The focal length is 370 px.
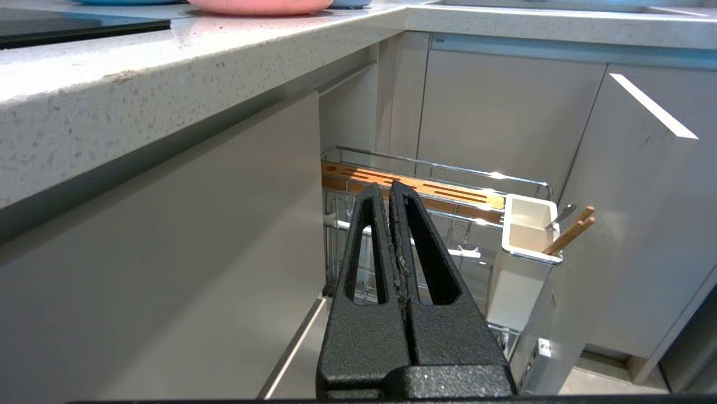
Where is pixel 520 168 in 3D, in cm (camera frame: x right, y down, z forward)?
(34.5, -7.7, 77.4)

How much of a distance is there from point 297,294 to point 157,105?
371 millimetres

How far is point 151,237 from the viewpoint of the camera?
251 millimetres

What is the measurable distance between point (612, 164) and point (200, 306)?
0.53 metres

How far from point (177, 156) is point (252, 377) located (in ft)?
1.00

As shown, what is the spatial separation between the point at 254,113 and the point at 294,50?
0.07 m

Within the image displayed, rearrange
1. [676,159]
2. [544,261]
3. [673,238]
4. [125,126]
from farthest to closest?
[673,238] → [544,261] → [676,159] → [125,126]

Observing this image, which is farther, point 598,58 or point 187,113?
point 598,58

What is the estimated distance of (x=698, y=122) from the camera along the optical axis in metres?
0.63

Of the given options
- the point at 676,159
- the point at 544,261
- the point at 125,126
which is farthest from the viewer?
the point at 544,261

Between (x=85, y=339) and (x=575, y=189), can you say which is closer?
(x=85, y=339)

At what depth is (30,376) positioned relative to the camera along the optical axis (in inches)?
7.62

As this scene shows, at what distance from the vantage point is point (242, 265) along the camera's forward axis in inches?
14.51

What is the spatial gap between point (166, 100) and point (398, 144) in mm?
668

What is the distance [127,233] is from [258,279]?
191 millimetres

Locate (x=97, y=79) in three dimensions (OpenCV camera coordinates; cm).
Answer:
(-12.5, -6.0, 17.2)

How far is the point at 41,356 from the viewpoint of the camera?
0.20m

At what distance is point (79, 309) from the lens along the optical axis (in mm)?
212

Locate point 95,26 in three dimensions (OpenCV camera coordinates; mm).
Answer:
(-206, -140, 282)

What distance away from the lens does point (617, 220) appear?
17.07 inches

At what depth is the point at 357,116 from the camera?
0.77 meters

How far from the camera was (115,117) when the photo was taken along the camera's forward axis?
0.18 metres
